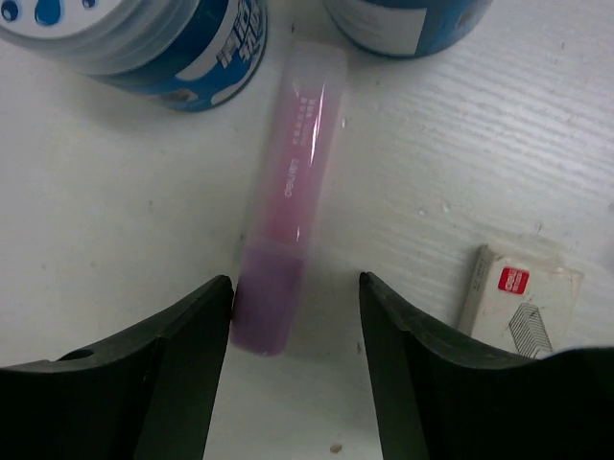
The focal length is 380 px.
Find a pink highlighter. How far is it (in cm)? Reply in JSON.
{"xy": [314, 71], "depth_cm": 14.8}
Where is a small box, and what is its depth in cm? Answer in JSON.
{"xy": [521, 297], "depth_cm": 13.0}
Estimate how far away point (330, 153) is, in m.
0.150
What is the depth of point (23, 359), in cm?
18.8
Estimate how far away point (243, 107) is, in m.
0.154
